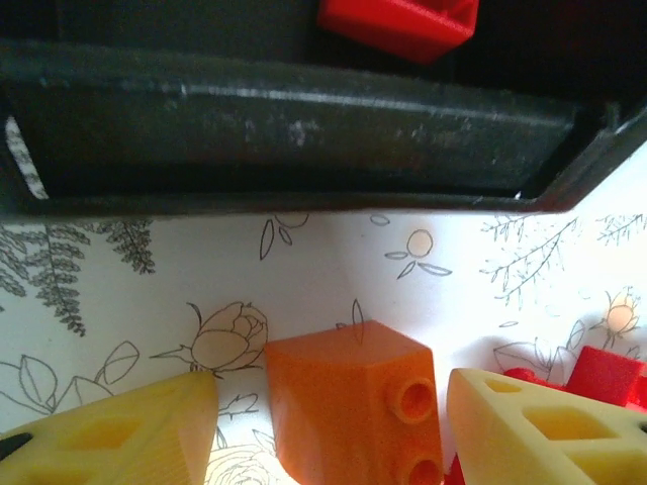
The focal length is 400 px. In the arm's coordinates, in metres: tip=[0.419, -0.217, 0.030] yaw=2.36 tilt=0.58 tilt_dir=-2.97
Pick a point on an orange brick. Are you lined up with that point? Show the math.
Orange brick: pixel (348, 404)
Where the gripper would land: (334, 387)
Gap right in the picture ≈ -0.004 m
Gap up in the picture ≈ 0.004 m
Picture right, in the arm's axes = (cos(yaw), sin(yaw)) = (cos(2.36), sin(2.36)) = (-0.710, 0.704)
Picture up, in the arm's axes = (-sin(yaw), cos(yaw)) = (-0.704, -0.710)
Move = gap right · picture right + gap up · picture up = -0.004 · (-0.710, 0.704) + 0.004 · (-0.704, -0.710) = (0.000, -0.006) m
New position = tip + move = (0.419, -0.217) + (0.000, -0.006) = (0.419, -0.223) m
Length of the move = √(0.000² + (-0.006)²) = 0.006 m
Lined up (within 0.02 m)? 0.006 < 0.02, so yes
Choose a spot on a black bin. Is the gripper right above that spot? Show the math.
Black bin: pixel (303, 121)
Where the gripper would land: (334, 387)
Gap right in the picture ≈ -0.016 m
Gap up in the picture ≈ 0.052 m
Picture right, in the arm's axes = (cos(yaw), sin(yaw)) = (cos(2.36), sin(2.36)) = (-0.710, 0.704)
Picture up, in the arm's axes = (-sin(yaw), cos(yaw)) = (-0.704, -0.710)
Move = gap right · picture right + gap up · picture up = -0.016 · (-0.710, 0.704) + 0.052 · (-0.704, -0.710) = (-0.025, -0.048) m
New position = tip + move = (0.419, -0.217) + (-0.025, -0.048) = (0.394, -0.265) m
Length of the move = √((-0.025)² + (-0.048)²) = 0.054 m
Lined up (within 0.02 m)? 0.054 ≥ 0.02, so no
